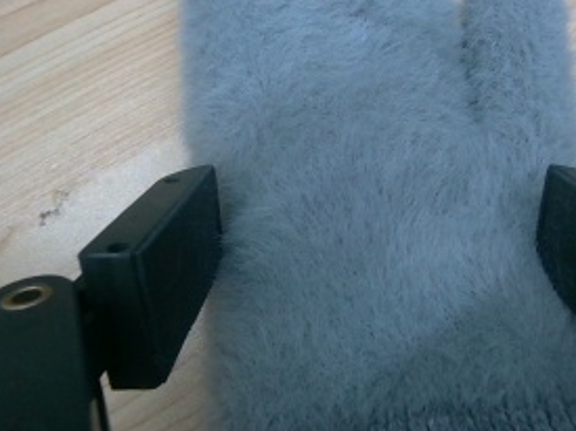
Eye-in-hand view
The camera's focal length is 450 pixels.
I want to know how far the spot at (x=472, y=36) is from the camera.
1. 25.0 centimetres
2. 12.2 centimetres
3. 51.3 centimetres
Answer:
2. 12.2 centimetres
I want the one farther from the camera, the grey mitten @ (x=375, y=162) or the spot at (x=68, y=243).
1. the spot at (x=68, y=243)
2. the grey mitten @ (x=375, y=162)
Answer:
1. the spot at (x=68, y=243)
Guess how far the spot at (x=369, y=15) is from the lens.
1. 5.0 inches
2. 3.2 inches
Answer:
1. 5.0 inches
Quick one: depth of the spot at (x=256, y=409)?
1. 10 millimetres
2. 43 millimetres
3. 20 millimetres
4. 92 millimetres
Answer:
4. 92 millimetres
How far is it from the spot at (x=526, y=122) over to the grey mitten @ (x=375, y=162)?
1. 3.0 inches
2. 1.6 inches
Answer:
2. 1.6 inches
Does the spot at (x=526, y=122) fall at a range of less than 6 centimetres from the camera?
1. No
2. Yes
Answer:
1. No
